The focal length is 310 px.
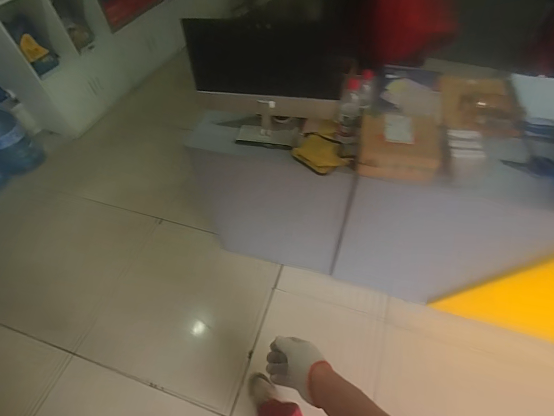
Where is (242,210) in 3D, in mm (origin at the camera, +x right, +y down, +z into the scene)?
(-194, 11, 1714)

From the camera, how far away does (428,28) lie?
1.59m

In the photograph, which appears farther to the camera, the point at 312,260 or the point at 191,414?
the point at 312,260

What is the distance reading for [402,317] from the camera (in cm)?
144.4

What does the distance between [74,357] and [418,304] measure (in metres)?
1.66

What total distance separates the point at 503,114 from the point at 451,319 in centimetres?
87.2

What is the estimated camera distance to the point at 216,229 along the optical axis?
1.79 meters

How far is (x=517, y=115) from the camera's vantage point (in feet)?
3.46

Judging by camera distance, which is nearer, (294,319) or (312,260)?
(294,319)

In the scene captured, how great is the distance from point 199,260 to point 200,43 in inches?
47.86

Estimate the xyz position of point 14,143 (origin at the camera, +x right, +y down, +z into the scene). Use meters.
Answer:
(-1.770, -0.439, 2.088)

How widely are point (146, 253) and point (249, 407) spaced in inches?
42.76

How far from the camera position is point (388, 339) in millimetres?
1441

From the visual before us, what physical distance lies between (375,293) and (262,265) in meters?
0.62

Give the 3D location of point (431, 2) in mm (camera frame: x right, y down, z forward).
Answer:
(770, -1023, 1541)

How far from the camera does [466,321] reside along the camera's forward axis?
134.5cm

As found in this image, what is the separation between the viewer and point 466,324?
1.35 meters

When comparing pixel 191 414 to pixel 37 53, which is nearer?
pixel 191 414

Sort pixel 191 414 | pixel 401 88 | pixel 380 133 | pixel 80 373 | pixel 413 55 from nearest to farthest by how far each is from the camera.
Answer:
1. pixel 380 133
2. pixel 401 88
3. pixel 191 414
4. pixel 80 373
5. pixel 413 55

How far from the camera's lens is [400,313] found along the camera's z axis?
144.6 cm

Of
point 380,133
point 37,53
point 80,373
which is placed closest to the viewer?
point 380,133

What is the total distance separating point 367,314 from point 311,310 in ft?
0.93

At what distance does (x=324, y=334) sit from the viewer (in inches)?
60.87
